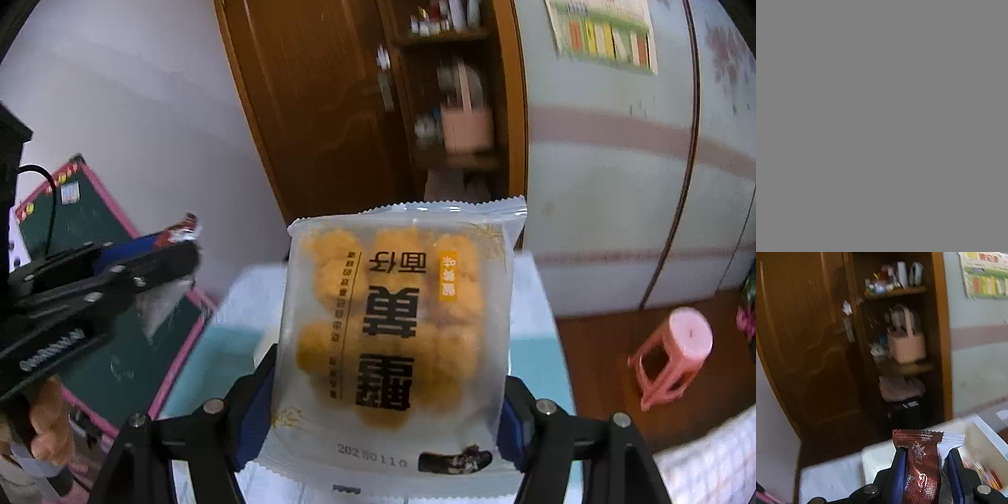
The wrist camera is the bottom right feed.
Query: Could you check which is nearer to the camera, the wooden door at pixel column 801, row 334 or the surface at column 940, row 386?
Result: surface at column 940, row 386
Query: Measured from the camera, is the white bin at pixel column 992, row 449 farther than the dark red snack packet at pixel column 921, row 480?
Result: Yes
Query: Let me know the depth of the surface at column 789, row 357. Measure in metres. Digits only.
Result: 1.37
